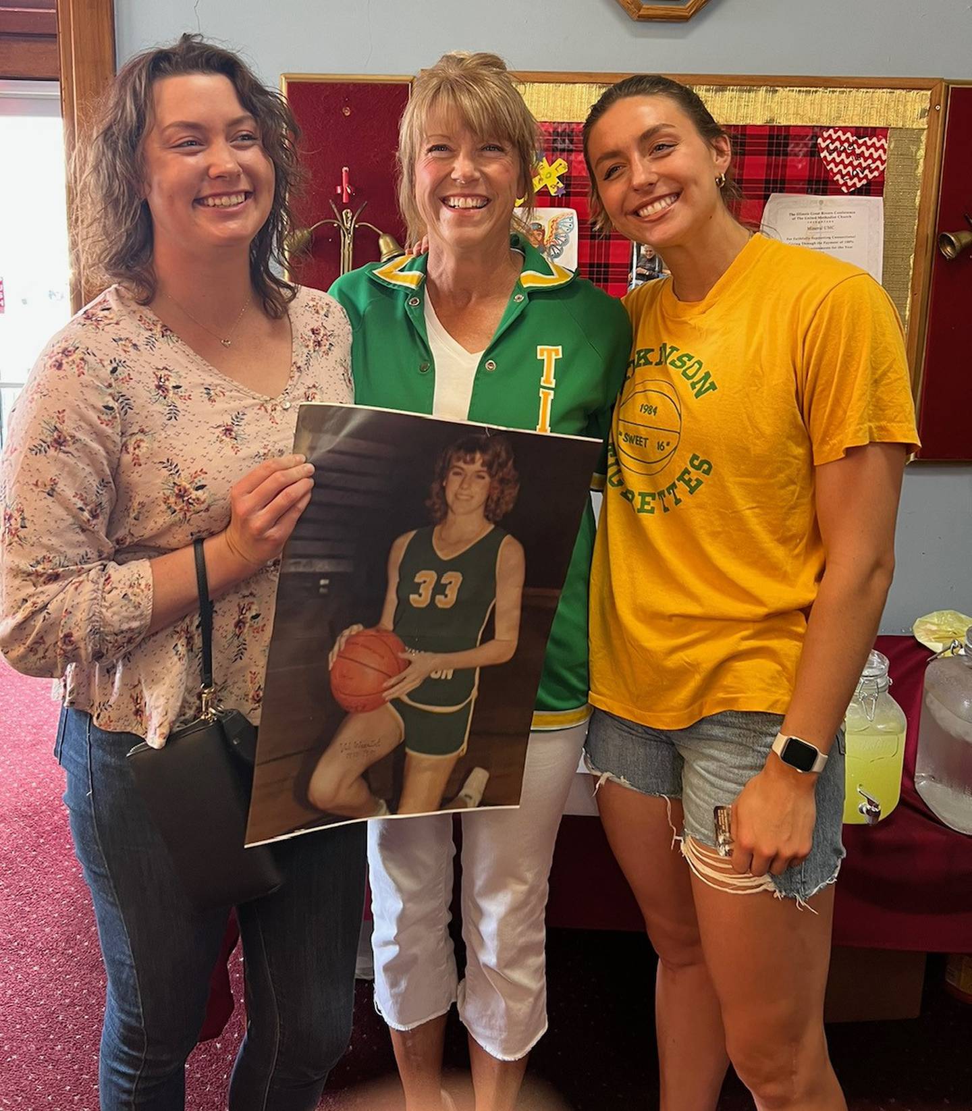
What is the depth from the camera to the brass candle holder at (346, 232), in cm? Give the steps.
Opposite edges: (290, 261), (381, 230)
Physical size parallel to the image plane: about 24.6 cm
Size in the image = sqrt((381 - 290)^2 + (261 - 230)^2) = 96 px
Focal length: about 890 px
Distance = focal length * physical size / size in the image = 890 * 24.6 / 96 = 228.1 cm
